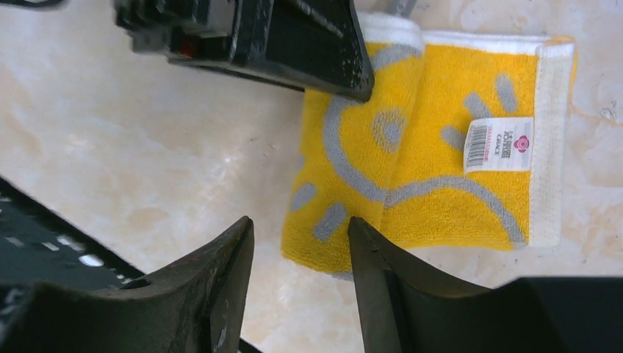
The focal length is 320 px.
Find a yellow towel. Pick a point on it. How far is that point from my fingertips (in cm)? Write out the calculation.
Where the fingertips would meet: at (303, 222), depth ≈ 14.9 cm
Yellow towel: at (381, 174), depth ≈ 15.5 cm
Forward = object depth - fingertip depth = 15.5 - 14.9 = 0.6 cm
Right of the fingertips ≈ 3.8 cm
Down from the fingertips ≈ -2.2 cm
Total distance = sqrt(forward^2 + right^2 + down^2) = sqrt(0.6^2 + 3.8^2 + (-2.2)^2) = 4.4 cm
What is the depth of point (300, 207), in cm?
16.1
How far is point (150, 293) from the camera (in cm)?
6.2
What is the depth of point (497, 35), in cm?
17.4
